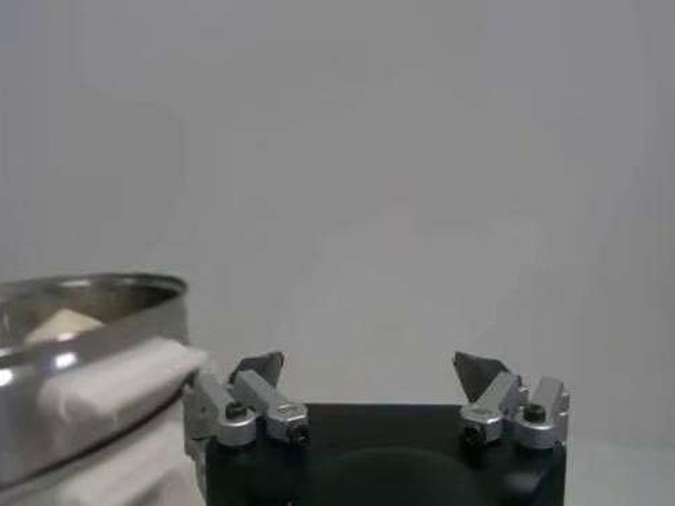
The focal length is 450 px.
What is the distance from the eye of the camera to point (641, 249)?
0.449m

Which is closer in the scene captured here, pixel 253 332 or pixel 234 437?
pixel 234 437

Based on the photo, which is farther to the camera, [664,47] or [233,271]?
[233,271]

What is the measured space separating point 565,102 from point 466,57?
0.114 m

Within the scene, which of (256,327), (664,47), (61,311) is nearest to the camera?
(664,47)

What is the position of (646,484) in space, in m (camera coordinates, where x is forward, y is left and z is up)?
(0.419, -0.296, -0.222)

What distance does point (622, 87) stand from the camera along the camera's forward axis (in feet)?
1.419

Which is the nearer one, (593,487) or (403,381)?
(593,487)

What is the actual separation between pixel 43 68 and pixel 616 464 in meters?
0.952

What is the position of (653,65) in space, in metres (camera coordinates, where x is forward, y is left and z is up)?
(0.420, -0.303, 0.179)

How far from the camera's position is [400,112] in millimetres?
517

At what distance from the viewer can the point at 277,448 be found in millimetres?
142

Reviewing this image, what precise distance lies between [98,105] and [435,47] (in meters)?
0.511

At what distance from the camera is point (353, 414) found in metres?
0.163

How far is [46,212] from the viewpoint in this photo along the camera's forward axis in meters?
0.763

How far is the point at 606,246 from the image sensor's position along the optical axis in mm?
460

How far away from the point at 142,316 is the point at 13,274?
0.687m

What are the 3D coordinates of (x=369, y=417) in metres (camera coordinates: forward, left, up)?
(0.161, -0.011, -0.059)

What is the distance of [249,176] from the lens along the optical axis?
1.990 feet

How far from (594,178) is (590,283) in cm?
11.2

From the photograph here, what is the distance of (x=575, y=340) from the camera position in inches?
19.19

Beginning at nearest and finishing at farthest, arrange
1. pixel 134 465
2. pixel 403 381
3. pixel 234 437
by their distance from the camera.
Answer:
pixel 234 437
pixel 134 465
pixel 403 381

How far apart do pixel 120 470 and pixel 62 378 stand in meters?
0.067
